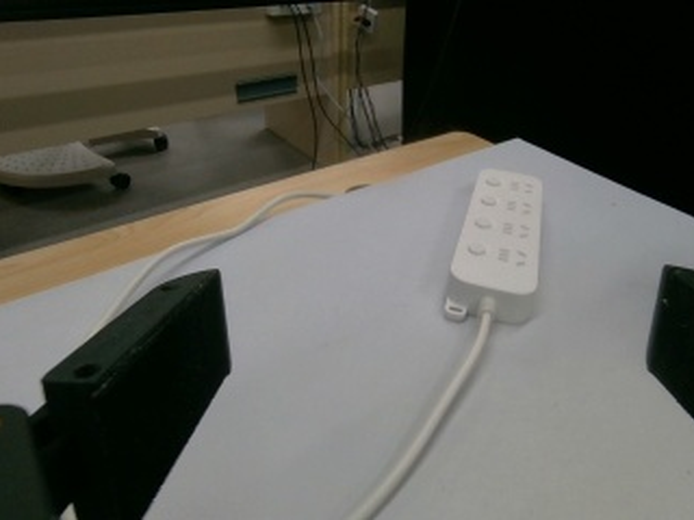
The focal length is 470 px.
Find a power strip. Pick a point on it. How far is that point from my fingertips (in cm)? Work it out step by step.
Where the fingertips would meet: pixel (426, 291), depth ≈ 11.4 cm
Power strip: pixel (495, 256), depth ≈ 38.1 cm
Ahead = object depth - fingertip depth = 38.1 - 11.4 = 26.7 cm
Right of the fingertips ≈ 7.8 cm
Down from the fingertips ≈ -1.0 cm
Total distance = sqrt(ahead^2 + right^2 + down^2) = sqrt(26.7^2 + 7.8^2 + (-1.0)^2) = 27.8 cm
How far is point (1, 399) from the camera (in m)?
0.288
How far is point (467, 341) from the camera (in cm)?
34.8
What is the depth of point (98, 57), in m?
1.189
